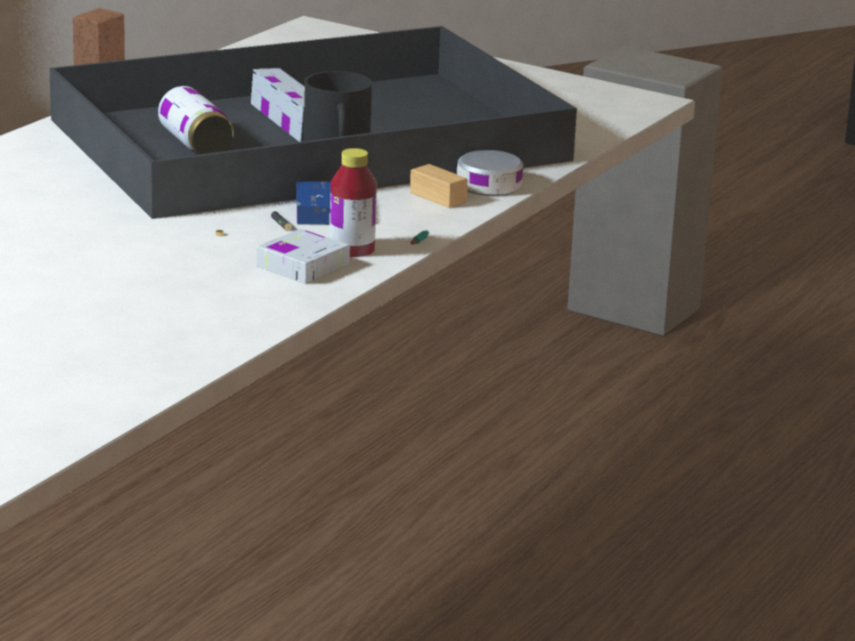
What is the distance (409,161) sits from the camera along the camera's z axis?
3014 mm

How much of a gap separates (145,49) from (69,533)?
2.201m

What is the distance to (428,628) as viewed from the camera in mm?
3781

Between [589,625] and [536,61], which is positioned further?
[536,61]

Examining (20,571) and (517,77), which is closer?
(517,77)

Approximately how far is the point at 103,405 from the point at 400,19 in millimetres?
3999

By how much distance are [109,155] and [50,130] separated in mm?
204

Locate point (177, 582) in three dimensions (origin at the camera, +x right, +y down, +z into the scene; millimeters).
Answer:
(-417, 438, 3885)

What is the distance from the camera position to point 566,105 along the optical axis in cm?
311.4

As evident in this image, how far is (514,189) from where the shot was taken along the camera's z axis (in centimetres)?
300.3

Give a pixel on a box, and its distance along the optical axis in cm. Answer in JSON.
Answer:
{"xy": [280, 100], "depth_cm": 318.9}

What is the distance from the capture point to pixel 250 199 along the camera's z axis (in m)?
2.930

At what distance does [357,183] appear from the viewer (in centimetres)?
275.6

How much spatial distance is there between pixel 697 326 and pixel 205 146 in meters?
2.085

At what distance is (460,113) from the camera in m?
3.285

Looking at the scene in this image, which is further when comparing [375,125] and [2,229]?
[375,125]

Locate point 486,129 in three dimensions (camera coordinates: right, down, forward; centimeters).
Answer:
(7.8, -25.0, 304.8)

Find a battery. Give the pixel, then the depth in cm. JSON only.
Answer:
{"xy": [280, 221], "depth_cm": 286.5}

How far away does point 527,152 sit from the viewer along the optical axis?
3091mm
